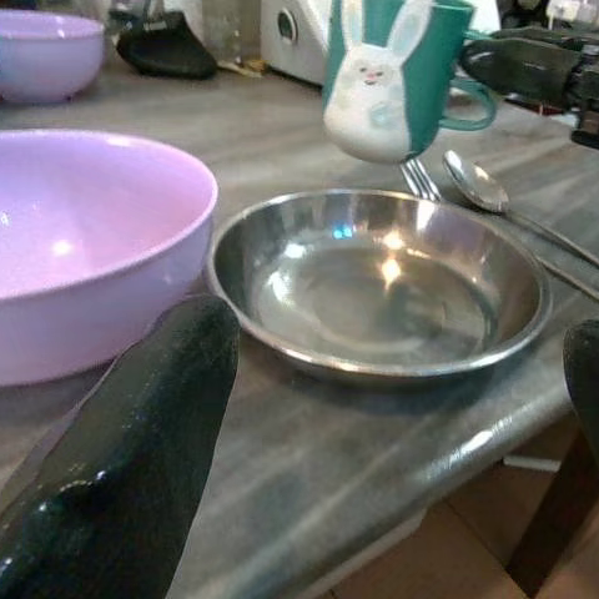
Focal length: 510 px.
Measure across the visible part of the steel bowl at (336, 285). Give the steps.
True span ~ 15.1 cm
Edges: (212, 285), (549, 285)
Span in pixels = 549 - 212 = 337 px
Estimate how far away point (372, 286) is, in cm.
26.8
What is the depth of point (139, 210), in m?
0.238
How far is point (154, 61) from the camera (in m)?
0.580
